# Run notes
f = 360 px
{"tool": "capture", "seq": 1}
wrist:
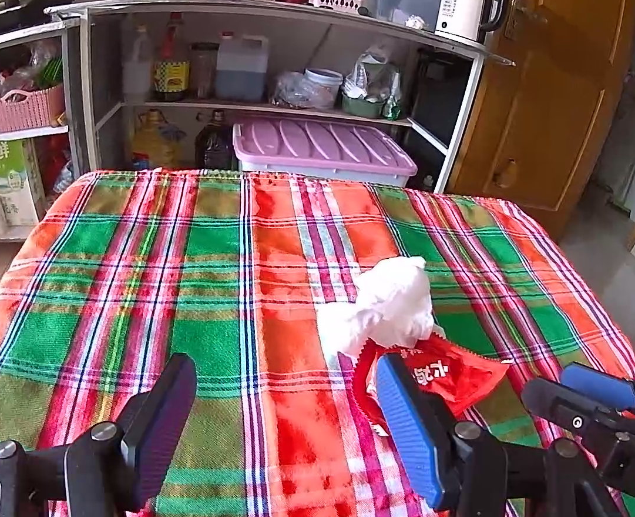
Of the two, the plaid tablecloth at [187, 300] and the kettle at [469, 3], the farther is the kettle.
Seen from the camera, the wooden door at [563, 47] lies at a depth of 88.8 centimeters.
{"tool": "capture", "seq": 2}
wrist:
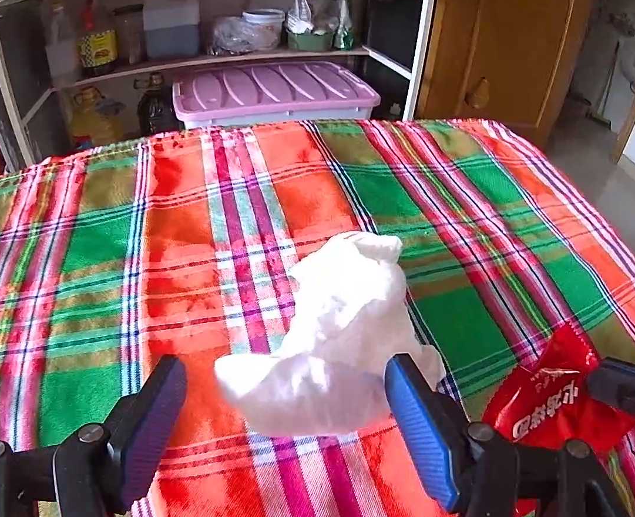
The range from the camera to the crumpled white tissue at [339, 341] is 12.2 centimeters.
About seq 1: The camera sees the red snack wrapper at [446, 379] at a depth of 19.8 centimeters.
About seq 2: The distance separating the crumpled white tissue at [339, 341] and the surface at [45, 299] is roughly 16.0 centimeters.
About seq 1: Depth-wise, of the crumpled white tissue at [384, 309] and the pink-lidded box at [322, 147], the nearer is the crumpled white tissue.
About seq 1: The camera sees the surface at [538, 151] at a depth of 116.2 centimeters.
